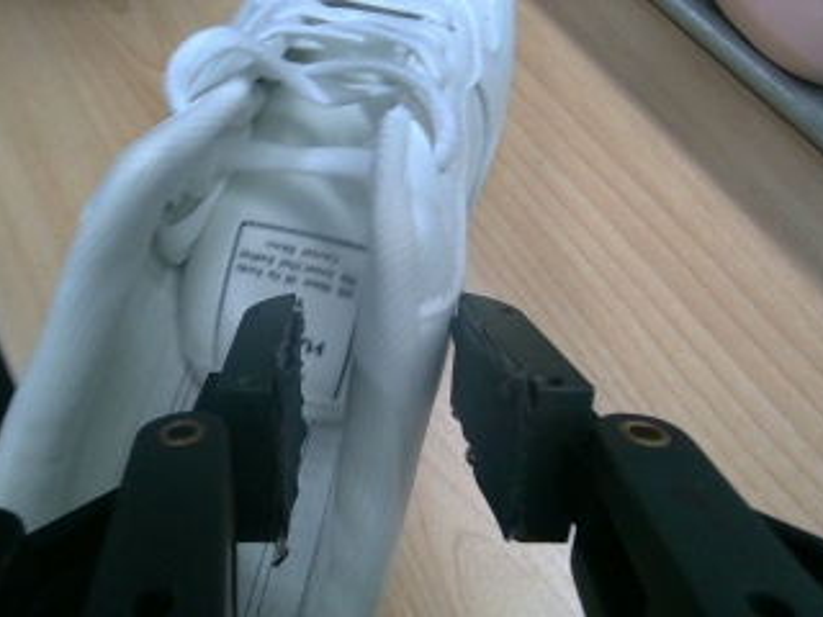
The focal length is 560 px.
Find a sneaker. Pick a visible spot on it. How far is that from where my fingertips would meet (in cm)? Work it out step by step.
Where the fingertips would meet: at (374, 340), depth ≈ 11.2 cm
Sneaker: at (297, 188), depth ≈ 13.7 cm
Ahead = object depth - fingertip depth = 13.7 - 11.2 = 2.5 cm
Right of the fingertips ≈ -1.7 cm
Down from the fingertips ≈ -3.6 cm
Distance = √(ahead² + right² + down²) = √(2.5² + (-1.7)² + (-3.6)²) = 4.7 cm
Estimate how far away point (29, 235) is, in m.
0.21
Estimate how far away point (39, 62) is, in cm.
23.6
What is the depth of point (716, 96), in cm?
22.6
